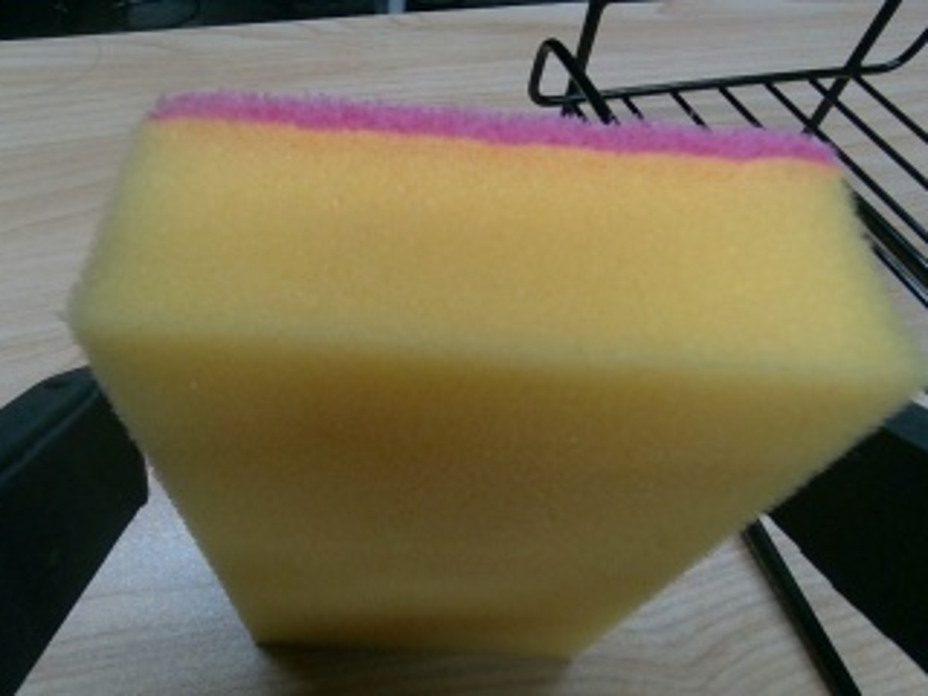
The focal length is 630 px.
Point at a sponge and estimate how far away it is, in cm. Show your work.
Pixel: (491, 340)
Edge pixels: (92, 361), (909, 396)
Apparent size = √((909 - 92)² + (396 - 361)²) = 818 px
Actual size ≈ 6.0 cm
Distance = focal length · actual size / apparent size = 630 · 6.0 / 818 = 4.6 cm
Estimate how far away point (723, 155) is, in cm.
5.6
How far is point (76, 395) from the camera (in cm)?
7.7
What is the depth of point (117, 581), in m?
0.139
